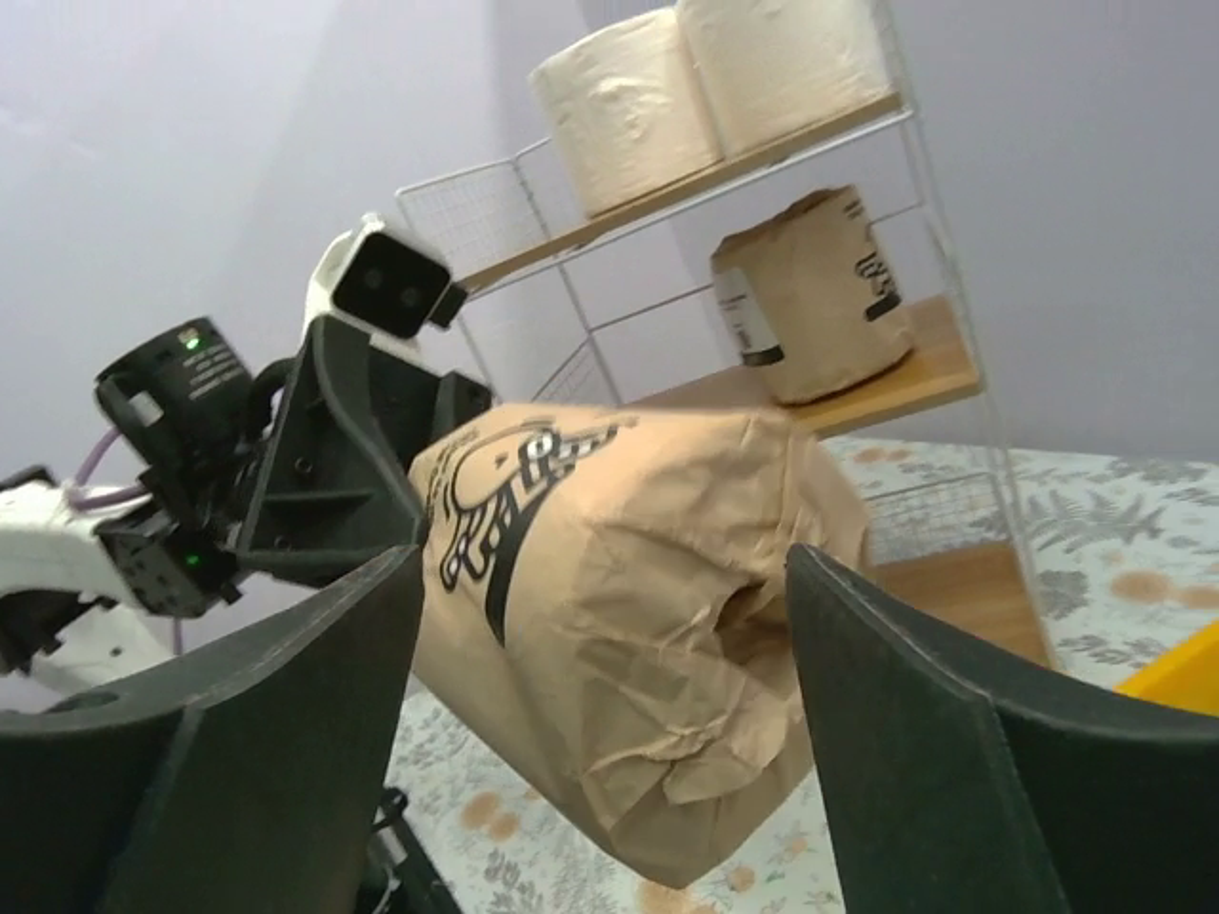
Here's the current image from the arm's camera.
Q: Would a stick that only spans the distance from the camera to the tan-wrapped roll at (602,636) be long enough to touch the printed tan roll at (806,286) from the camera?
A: no
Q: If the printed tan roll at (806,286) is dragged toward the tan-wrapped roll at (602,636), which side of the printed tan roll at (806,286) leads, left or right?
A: left
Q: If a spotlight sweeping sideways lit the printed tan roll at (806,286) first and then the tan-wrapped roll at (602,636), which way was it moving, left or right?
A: left
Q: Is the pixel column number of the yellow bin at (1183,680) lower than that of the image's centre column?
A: no
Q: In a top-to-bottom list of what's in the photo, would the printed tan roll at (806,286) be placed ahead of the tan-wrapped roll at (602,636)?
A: yes
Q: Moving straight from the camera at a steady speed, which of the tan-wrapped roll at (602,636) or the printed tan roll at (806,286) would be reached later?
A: the printed tan roll
